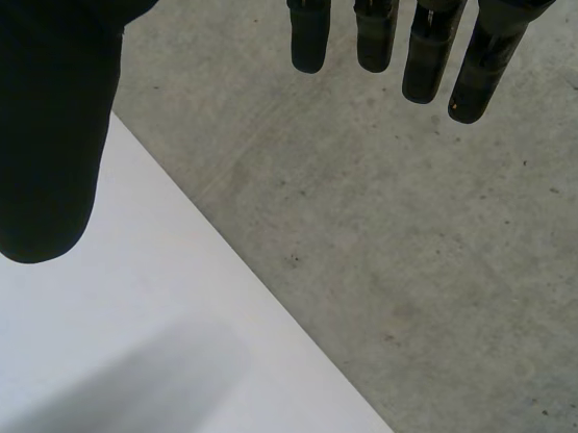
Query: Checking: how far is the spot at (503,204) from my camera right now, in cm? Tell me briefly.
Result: From the viewpoint of this photo, the spot at (503,204) is 60.7 centimeters away.
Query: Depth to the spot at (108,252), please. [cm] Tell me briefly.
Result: The estimated depth of the spot at (108,252) from the camera is 49.4 centimeters.
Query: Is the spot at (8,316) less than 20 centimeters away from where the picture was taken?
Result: Nope
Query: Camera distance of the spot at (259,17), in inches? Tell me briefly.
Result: Relative to the camera, the spot at (259,17) sits at a depth of 27.6 inches.
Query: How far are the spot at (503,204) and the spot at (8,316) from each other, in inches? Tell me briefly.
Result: Between the spot at (503,204) and the spot at (8,316), the distance is 24.5 inches.
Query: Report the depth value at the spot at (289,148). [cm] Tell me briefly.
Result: Looking through the camera, the spot at (289,148) is about 70.4 centimeters away.
